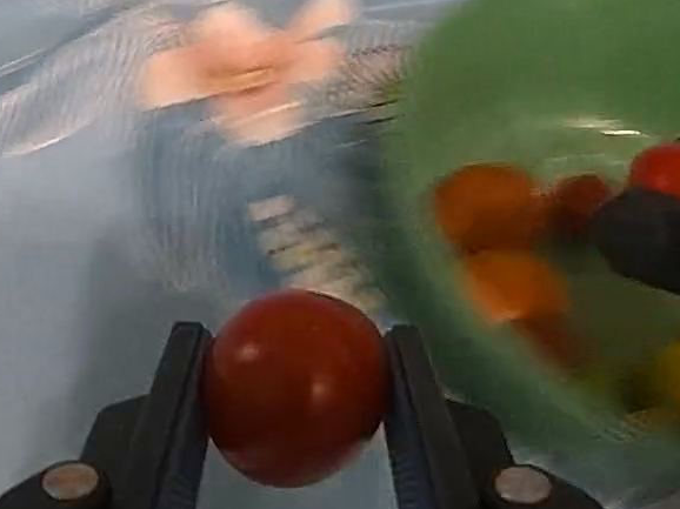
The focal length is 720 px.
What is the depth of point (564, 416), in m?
0.17
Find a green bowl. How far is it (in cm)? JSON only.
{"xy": [554, 79], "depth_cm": 29.5}
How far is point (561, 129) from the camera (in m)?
0.30
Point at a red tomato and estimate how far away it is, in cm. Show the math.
Position in the image: (300, 364)
Endpoints: (202, 389), (387, 389)
Size in pixels = 387 - 202 = 185 px
Real size ~ 2.8 cm
Distance = focal length * real size / size in pixels = 720 * 2.8 / 185 = 10.9 cm
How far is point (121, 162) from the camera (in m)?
0.28
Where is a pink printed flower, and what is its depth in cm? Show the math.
Position in the image: (234, 62)
Endpoints: (141, 81), (336, 67)
Size in pixels = sqrt((336 - 141)**2 + (81 - 67)**2) = 196 px
Real size ~ 7.8 cm
Distance = focal length * real size / size in pixels = 720 * 7.8 / 196 = 28.7 cm
